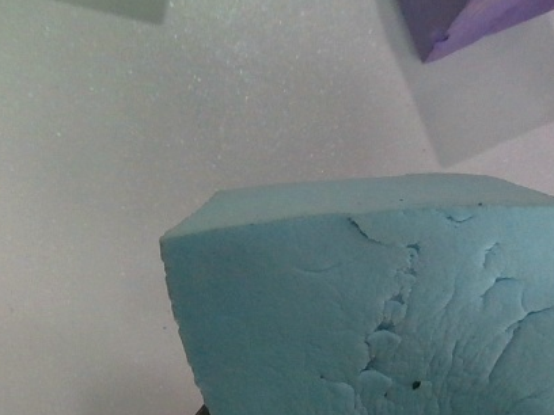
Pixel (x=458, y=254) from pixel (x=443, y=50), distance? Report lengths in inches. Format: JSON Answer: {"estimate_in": 5.8}
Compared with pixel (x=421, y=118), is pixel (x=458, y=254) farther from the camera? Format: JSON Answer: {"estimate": false}
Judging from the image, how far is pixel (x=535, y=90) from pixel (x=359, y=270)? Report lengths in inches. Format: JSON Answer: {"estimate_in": 6.7}
